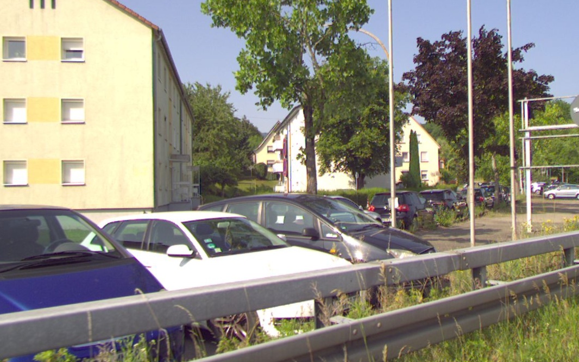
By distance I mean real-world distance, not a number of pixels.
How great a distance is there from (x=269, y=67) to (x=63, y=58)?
50.3 ft

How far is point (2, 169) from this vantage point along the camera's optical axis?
2310 centimetres

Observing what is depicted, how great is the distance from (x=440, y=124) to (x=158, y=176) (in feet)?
48.6

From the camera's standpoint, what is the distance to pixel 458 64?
2902 centimetres

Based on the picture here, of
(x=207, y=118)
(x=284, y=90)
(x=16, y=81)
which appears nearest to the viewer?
(x=284, y=90)

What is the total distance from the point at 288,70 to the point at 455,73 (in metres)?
17.3

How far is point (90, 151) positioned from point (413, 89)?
16.5 metres

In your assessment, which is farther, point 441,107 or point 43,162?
point 441,107

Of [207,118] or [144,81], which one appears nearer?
[144,81]

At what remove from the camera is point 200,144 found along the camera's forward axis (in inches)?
2471

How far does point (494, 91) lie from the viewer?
26.4m

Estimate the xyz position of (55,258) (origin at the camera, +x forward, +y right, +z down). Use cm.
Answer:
(451, -195, 62)

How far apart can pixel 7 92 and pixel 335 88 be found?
1576 centimetres

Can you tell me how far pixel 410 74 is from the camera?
27.9 m

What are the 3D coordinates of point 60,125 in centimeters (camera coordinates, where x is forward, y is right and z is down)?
(2340, -997, -231)

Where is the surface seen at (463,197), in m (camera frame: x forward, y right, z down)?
(31.14, 10.02, 0.93)

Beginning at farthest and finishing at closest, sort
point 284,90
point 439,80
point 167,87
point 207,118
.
1. point 207,118
2. point 167,87
3. point 439,80
4. point 284,90

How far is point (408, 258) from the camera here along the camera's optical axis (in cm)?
724

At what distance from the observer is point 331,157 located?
4374cm

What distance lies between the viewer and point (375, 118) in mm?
43669

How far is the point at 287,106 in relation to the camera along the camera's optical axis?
11.3 meters

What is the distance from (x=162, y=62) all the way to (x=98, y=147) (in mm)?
6567
